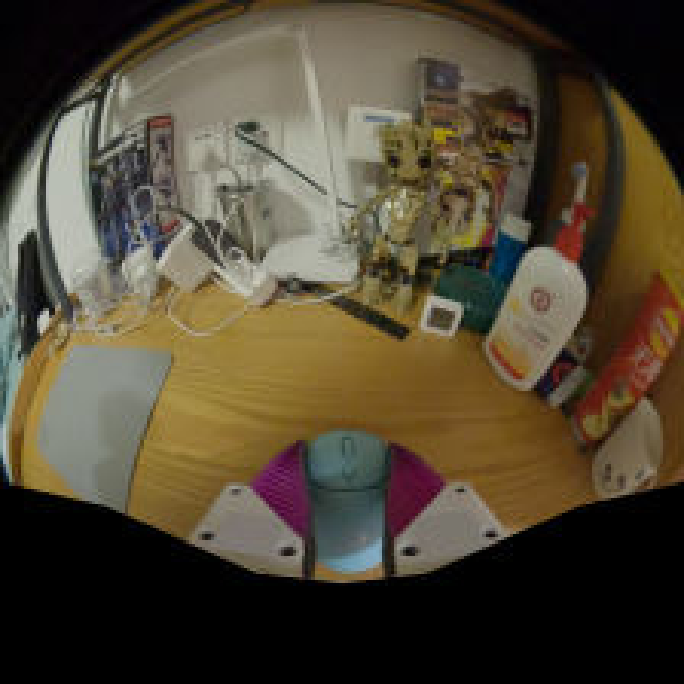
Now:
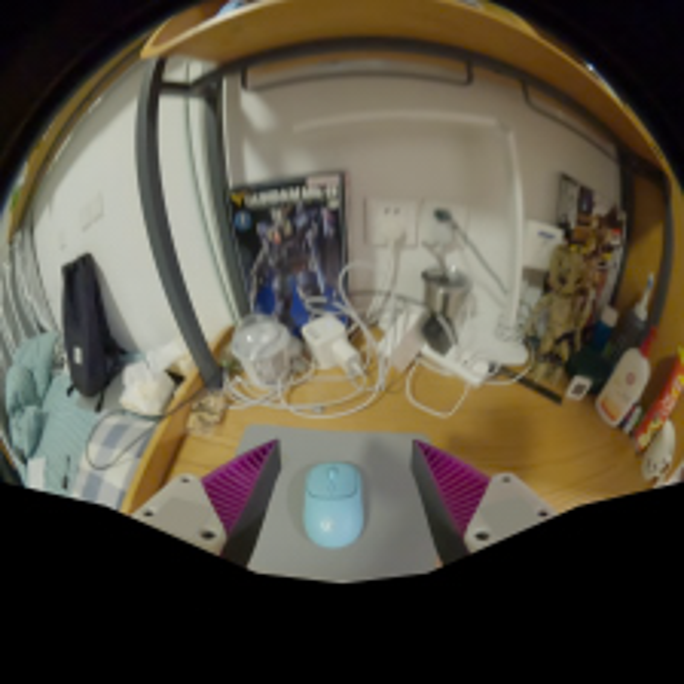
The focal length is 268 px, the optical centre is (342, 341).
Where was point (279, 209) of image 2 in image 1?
[111, 162]
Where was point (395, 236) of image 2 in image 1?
[201, 159]
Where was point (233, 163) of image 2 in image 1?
[105, 137]
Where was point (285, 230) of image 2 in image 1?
[114, 177]
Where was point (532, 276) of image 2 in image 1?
[383, 180]
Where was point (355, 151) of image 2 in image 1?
[179, 98]
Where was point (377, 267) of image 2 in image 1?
[196, 193]
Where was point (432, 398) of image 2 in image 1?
[201, 317]
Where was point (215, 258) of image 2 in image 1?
[90, 213]
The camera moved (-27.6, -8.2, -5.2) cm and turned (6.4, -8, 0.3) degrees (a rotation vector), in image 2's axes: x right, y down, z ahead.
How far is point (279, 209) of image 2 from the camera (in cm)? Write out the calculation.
In image 1: (111, 162)
Lens distortion: too large to triangulate
Depth ≈ 36.6 cm
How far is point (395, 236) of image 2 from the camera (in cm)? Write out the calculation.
In image 1: (201, 159)
Lens distortion: too large to triangulate
Depth ≈ 43.7 cm
